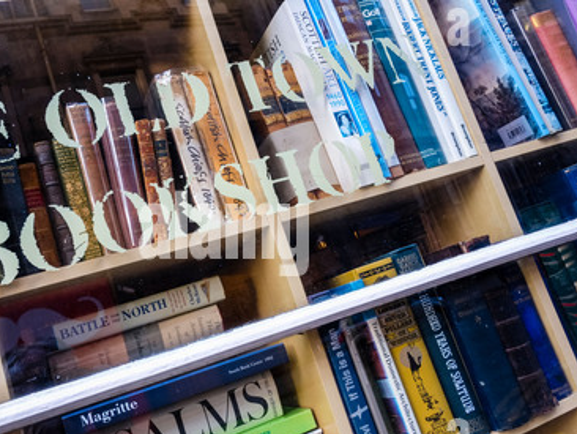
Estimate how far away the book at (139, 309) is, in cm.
73.6
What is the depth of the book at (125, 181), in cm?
71.7
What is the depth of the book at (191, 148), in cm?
75.3
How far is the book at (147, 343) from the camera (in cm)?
71.9
